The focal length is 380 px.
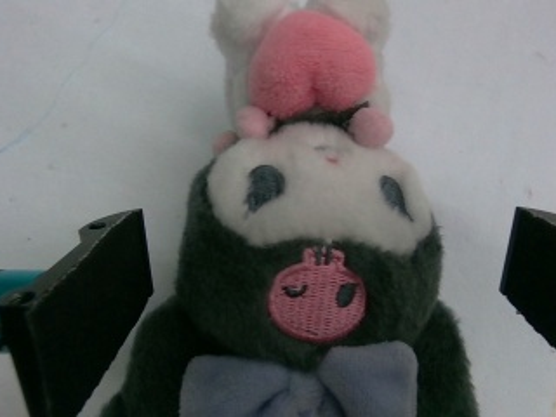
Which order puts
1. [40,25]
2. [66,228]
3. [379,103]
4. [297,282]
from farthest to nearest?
[40,25] → [66,228] → [379,103] → [297,282]

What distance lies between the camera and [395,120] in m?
0.144

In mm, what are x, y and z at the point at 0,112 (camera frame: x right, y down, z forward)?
(-96, -33, 132)

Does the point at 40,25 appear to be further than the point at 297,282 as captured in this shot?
Yes

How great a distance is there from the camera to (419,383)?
83mm

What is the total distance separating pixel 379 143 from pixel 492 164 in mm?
81

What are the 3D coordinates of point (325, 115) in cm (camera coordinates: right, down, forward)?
(1.1, -2.2, 9.0)

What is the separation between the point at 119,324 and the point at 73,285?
16 millimetres

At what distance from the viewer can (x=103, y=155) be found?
0.427 feet

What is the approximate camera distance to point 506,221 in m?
0.136

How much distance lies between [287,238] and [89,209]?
3.26 inches

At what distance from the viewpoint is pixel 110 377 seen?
9.9 centimetres

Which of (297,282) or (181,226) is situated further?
(181,226)

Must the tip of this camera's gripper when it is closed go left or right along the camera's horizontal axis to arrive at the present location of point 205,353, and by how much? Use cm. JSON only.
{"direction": "left", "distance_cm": 2.7}

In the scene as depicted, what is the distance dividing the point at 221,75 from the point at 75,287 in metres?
0.102

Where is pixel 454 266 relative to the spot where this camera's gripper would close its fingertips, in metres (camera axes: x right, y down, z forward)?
(0.050, 0.014, 0.017)

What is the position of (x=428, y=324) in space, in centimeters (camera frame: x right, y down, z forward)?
(3.6, 2.7, 8.9)

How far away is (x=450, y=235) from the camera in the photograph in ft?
0.434

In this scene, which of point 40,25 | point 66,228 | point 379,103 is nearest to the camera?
point 379,103

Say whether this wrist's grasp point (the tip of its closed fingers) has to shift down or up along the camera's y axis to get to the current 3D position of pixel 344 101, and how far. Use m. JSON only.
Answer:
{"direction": "up", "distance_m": 0.031}

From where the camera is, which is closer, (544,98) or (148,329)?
(148,329)

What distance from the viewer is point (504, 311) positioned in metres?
0.126

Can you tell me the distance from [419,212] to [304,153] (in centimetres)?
2.7

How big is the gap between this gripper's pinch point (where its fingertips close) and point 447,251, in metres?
0.052

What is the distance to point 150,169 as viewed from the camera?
0.426ft

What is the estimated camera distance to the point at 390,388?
0.225 feet

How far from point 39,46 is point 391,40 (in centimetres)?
13.7
